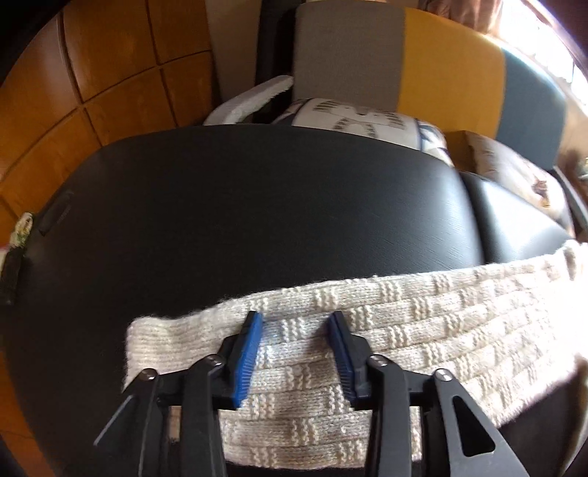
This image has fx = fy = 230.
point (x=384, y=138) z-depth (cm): 44.7
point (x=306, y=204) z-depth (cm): 19.6
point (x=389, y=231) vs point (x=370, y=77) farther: point (x=370, y=77)
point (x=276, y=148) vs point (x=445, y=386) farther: point (x=276, y=148)
